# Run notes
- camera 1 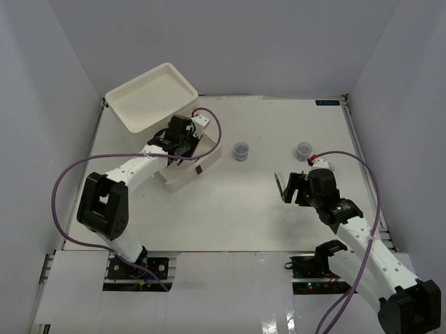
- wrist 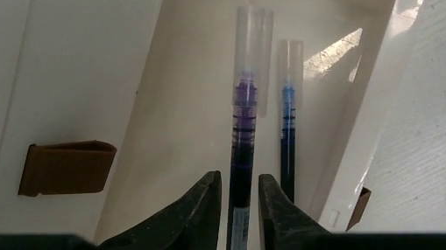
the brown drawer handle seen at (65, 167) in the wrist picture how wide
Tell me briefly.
21 mm wide.
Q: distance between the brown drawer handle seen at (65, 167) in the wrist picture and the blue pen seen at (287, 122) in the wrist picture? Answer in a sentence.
They're about 144 mm apart.
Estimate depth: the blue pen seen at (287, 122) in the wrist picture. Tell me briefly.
About 237 mm.
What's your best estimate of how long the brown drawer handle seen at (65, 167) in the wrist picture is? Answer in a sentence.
It's 35 mm long.
